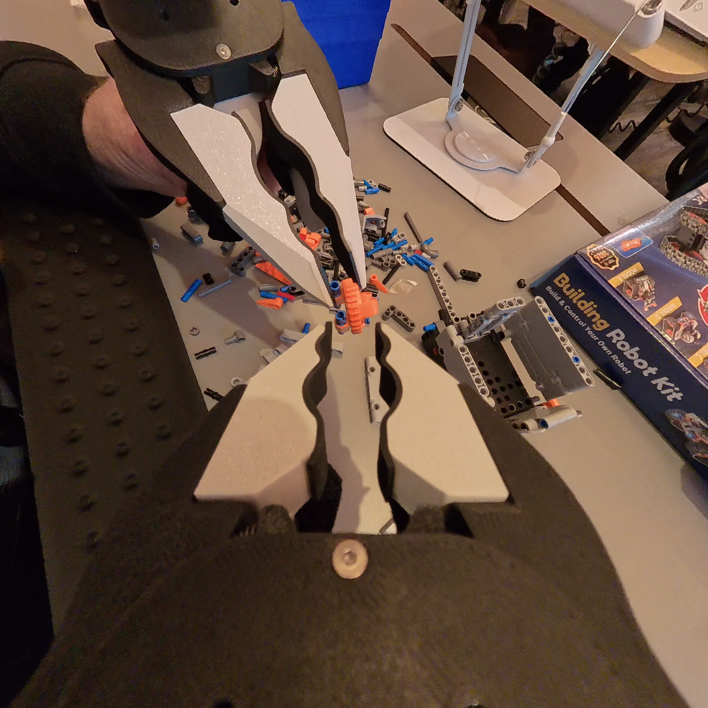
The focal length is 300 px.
- Which one is less deep in the scene, the surface at x=413, y=59 or the surface at x=127, y=441?
- The surface at x=127, y=441.
- Judging from the image, how far is the surface at x=99, y=193 from the surface at x=580, y=65? A rough figure will do. Say it as you would aloud.
- Two hundred sixty-two centimetres.
- Give me the range from the camera to the surface at x=160, y=13. A rough figure will do. Say it as you would aloud.
- Twelve centimetres.
- For this image, determine the depth of the surface at x=580, y=65. A rough figure will do. Say it as you would aloud.
- One hundred seventy-two centimetres.
- How far away does the surface at x=99, y=193 sit from the point where this was shot? A rough figure will do. Say it as you would aloud.
- Twenty-three centimetres.
- which is deeper the surface at x=223, y=98 or the surface at x=298, y=375
- The surface at x=223, y=98.
